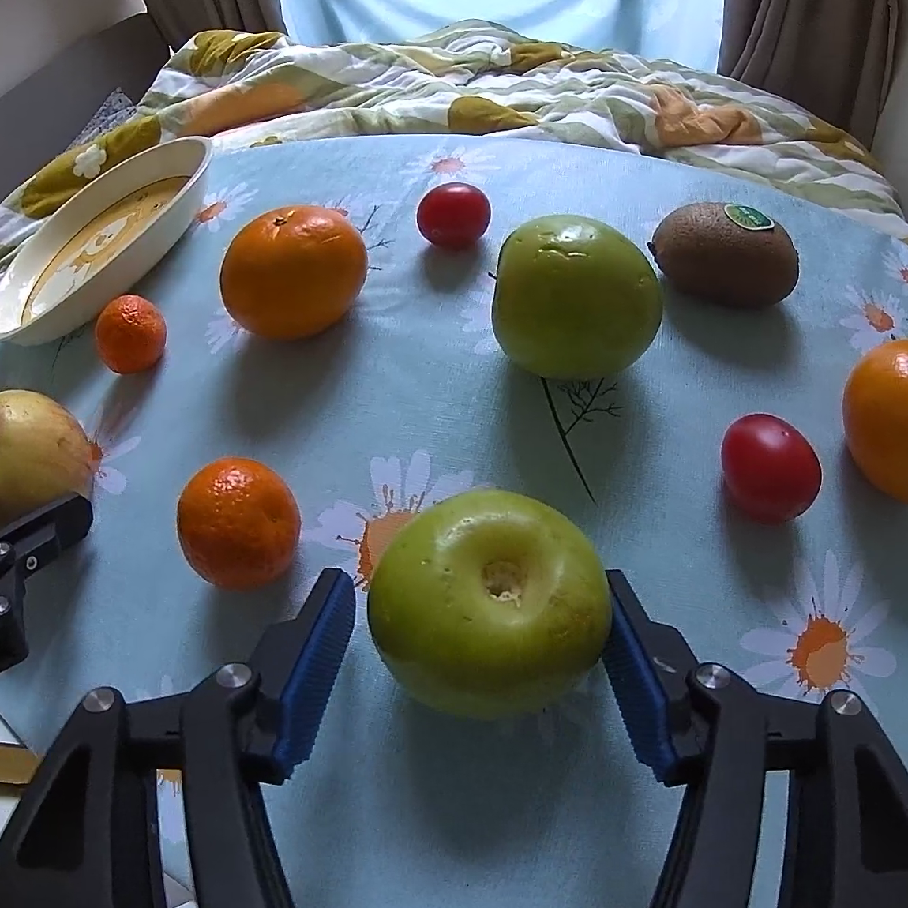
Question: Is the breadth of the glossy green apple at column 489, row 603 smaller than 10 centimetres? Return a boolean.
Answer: true

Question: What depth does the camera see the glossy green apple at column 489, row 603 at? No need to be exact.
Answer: 0.09 metres from the camera.

